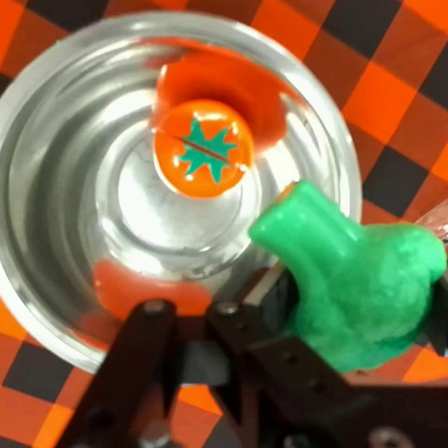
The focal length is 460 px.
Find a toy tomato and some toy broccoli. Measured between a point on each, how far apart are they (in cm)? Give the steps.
Toy tomato: pixel (202, 152), depth ≈ 24.3 cm
Toy broccoli: pixel (370, 283), depth ≈ 13.5 cm
Offset across the image ≈ 8.6 cm
Depth offset = 24.3 - 13.5 = 10.8 cm
Straight-line distance = √(offset across the image² + depth offset²) = √(8.6² + 10.8²) = 13.8 cm
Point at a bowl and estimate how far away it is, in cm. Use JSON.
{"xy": [47, 205], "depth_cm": 25.2}
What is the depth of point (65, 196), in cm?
26.4
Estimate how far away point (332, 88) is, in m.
0.30
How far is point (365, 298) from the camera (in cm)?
13.5
